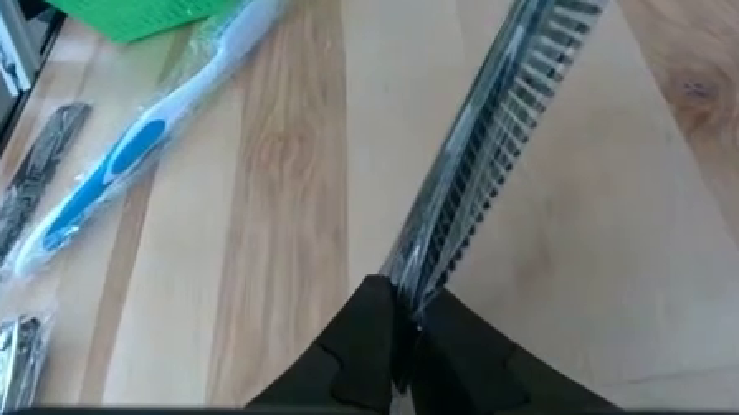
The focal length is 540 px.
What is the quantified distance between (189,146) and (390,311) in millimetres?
158

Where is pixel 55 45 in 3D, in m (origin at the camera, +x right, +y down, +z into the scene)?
(-0.210, -0.108, 0.349)

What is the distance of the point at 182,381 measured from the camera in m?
0.158

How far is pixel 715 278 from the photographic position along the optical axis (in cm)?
11.0

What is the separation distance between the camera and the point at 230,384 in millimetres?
150

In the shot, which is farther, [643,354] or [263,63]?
[263,63]

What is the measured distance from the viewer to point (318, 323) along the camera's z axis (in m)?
0.147

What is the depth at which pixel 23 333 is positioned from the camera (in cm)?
18.6

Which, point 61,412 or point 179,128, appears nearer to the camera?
point 61,412

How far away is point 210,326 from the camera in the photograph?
0.164 m

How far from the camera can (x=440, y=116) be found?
0.538 feet

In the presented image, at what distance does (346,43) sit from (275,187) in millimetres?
64

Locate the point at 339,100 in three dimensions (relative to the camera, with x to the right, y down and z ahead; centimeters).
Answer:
(-1.1, -3.8, 18.9)

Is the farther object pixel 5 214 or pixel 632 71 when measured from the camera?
pixel 5 214

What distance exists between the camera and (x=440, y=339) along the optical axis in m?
0.077

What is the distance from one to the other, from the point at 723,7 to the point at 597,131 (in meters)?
0.045

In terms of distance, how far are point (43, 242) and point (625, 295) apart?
0.215 meters

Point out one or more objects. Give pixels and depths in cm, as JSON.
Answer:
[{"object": "wrapped toothbrush", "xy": [134, 147], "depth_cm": 22.3}, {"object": "silvery sachet", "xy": [485, 109], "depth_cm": 8.9}]
